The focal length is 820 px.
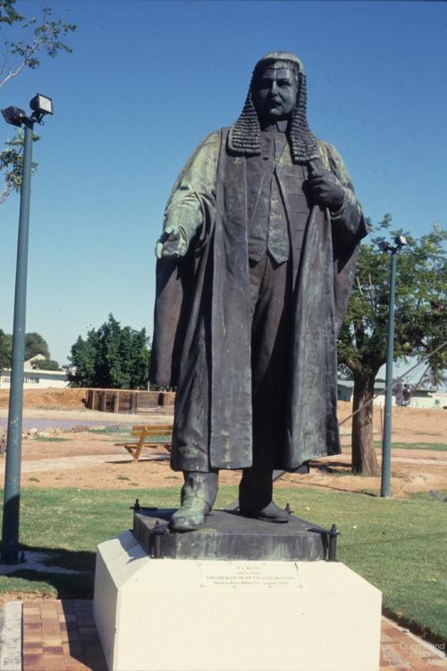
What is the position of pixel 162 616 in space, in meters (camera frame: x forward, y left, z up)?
(3.58, 0.27, -1.22)

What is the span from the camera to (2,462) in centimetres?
1891

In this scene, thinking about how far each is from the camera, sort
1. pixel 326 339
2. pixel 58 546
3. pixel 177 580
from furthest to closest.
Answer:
1. pixel 58 546
2. pixel 326 339
3. pixel 177 580

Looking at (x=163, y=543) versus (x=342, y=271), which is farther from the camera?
(x=342, y=271)

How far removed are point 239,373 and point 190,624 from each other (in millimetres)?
1234

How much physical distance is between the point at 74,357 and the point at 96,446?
3310 cm

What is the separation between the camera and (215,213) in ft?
14.0

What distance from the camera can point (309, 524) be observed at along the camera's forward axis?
176 inches

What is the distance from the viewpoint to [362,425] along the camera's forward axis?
57.5 feet

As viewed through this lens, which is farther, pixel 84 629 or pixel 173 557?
pixel 84 629

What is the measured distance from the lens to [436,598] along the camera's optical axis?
21.5 feet

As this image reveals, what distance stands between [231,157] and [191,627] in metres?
2.38

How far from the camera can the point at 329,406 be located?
4379mm

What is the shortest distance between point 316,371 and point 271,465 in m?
0.59

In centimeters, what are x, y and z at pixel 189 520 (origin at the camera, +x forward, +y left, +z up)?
(399, 16, -90)

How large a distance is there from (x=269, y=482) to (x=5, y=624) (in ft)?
5.53

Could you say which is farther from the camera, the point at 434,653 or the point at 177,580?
the point at 434,653

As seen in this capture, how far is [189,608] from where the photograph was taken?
11.8 feet

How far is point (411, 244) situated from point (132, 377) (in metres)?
37.6

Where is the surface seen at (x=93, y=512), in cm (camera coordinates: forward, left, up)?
(1109, 175, -239)

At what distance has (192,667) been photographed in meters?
3.59

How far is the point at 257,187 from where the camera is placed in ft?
14.3

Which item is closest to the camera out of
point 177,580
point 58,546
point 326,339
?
point 177,580
